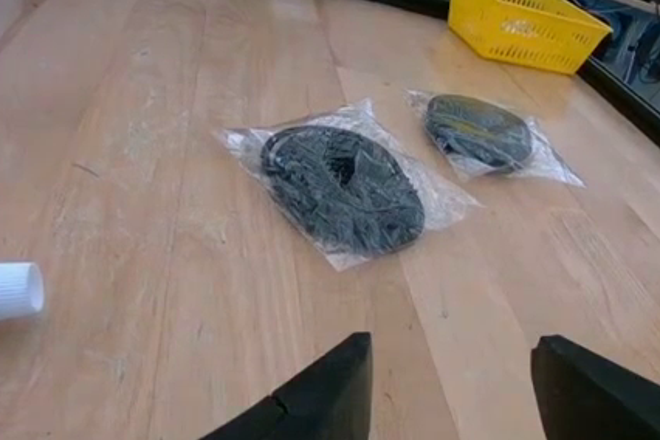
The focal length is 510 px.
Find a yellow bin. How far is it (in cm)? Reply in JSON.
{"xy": [521, 25], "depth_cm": 49.6}
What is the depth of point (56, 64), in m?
0.27
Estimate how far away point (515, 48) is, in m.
0.52
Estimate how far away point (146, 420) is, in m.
0.14
